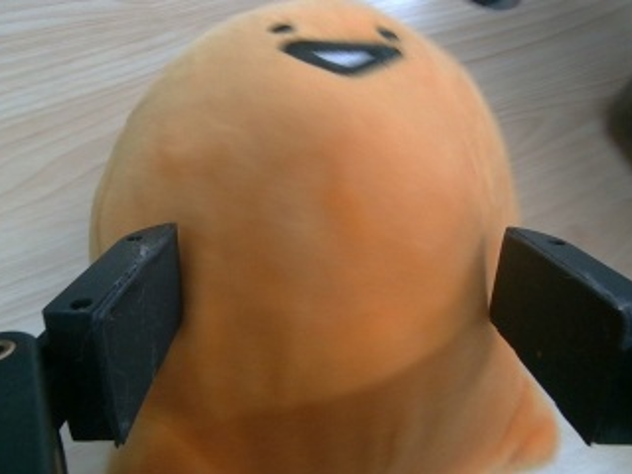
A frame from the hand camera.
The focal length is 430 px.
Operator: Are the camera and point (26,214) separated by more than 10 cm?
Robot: yep
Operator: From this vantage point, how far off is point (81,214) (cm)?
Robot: 18.1
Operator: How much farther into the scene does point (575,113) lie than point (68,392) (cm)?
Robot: 17.9
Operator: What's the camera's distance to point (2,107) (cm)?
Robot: 19.7
